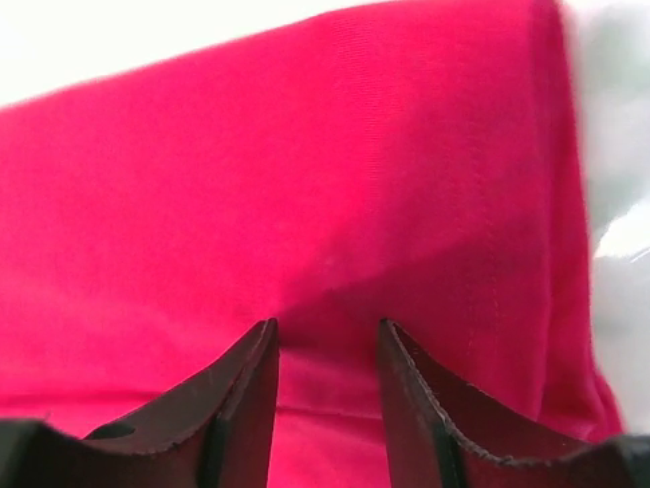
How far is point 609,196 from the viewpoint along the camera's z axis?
0.387ft

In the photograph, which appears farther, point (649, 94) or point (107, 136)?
point (107, 136)

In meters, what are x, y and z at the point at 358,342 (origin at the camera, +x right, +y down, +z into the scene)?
(0.010, 0.028, 0.151)

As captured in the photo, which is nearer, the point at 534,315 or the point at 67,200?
the point at 534,315

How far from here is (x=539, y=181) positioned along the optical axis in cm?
12.0

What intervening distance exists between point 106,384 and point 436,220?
0.125m

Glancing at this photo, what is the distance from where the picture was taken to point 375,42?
0.127m

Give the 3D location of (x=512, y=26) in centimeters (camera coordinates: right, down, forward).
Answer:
(4.1, -4.7, 11.6)

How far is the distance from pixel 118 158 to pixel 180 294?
0.151 feet

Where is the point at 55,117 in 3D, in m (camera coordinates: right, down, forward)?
(-0.086, -0.040, 0.170)

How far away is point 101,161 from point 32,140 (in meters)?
0.028

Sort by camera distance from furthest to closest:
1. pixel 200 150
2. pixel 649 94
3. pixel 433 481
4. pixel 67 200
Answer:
pixel 67 200 > pixel 200 150 > pixel 649 94 > pixel 433 481

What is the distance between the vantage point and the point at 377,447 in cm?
16.3

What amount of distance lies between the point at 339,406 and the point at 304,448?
0.022m

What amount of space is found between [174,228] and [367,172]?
0.065 m

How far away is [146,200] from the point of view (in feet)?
0.539

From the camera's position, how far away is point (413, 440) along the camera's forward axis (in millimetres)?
85

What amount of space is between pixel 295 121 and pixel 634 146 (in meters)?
0.080

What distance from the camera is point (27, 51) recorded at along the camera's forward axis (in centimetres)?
17.2

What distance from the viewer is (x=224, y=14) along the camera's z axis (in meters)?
0.142

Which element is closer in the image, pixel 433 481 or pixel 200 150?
pixel 433 481

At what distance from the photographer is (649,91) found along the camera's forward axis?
11.0 cm

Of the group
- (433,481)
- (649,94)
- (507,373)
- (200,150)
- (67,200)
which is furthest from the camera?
(67,200)
